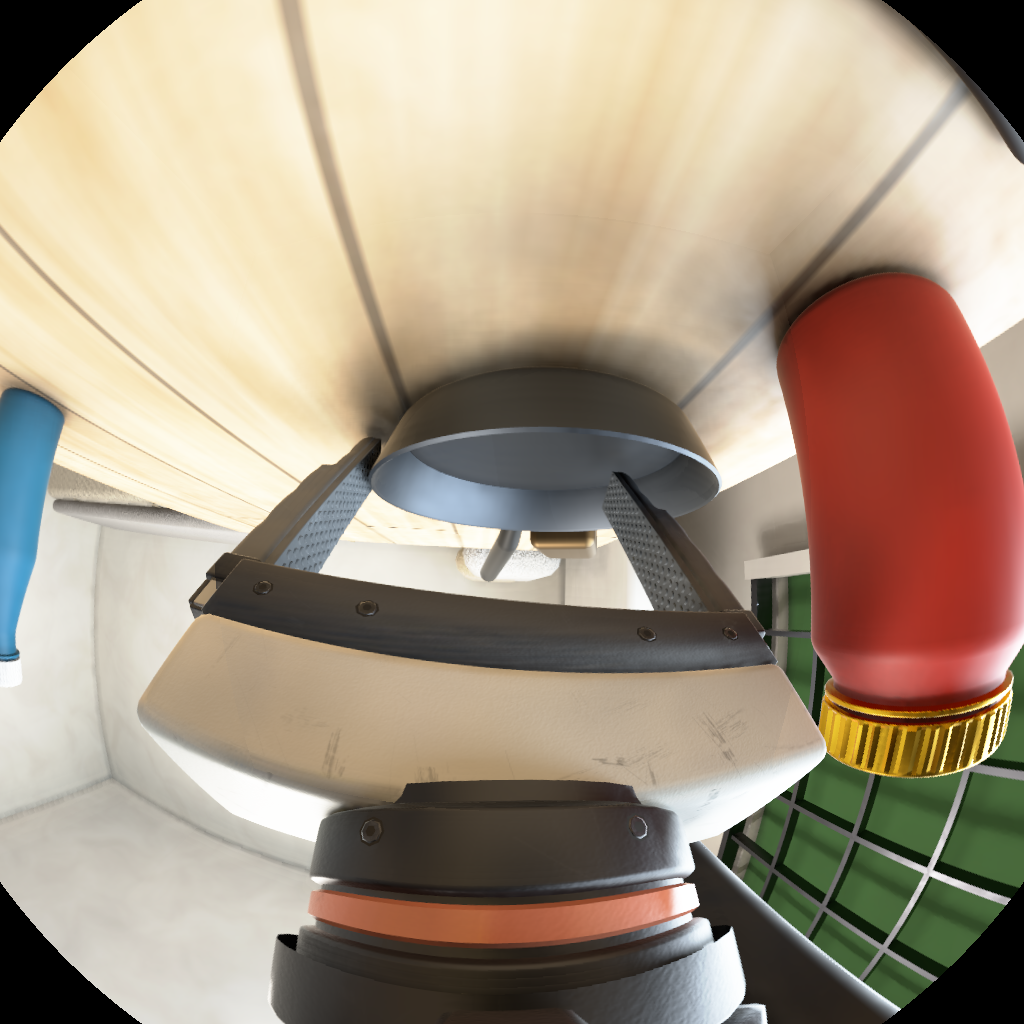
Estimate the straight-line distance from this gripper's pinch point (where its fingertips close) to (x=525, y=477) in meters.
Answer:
0.042

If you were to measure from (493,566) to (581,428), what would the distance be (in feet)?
0.912

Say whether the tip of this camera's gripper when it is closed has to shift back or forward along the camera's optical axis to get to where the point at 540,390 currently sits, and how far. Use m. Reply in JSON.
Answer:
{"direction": "back", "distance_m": 0.089}

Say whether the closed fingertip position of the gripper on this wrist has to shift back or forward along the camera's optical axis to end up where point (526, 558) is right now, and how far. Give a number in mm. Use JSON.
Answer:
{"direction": "forward", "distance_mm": 951}

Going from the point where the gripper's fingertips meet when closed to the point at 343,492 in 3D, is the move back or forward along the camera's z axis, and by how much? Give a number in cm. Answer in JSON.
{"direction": "back", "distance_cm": 6.2}

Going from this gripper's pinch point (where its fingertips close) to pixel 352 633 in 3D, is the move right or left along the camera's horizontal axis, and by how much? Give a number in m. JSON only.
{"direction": "left", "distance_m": 0.020}

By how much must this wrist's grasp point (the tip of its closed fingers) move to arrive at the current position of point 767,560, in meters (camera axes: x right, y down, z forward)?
(0.771, 0.166, 0.747)

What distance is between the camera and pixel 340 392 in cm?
14.8

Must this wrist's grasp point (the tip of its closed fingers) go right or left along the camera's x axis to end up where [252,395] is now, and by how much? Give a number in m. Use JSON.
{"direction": "left", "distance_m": 0.112}

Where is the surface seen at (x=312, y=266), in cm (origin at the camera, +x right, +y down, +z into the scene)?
(-5.4, -6.6, 7.8)

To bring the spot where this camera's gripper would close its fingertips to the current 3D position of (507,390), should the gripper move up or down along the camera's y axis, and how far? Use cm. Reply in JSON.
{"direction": "up", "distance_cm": 1.9}

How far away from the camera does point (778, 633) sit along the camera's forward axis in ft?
2.896

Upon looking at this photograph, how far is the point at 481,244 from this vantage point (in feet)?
0.252

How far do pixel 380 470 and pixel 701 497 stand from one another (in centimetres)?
16.3

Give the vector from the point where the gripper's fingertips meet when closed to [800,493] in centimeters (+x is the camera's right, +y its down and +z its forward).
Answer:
(89.2, -3.6, 72.6)

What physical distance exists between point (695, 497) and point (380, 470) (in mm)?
163

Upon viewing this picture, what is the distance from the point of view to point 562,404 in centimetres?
11.4

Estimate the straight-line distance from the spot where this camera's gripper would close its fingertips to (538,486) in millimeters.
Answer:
63

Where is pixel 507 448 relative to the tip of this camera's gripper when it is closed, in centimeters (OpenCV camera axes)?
(0.7, -1.2, -1.0)

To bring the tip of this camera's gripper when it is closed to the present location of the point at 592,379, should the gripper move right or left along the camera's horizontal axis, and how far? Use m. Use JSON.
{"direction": "right", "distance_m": 0.036}
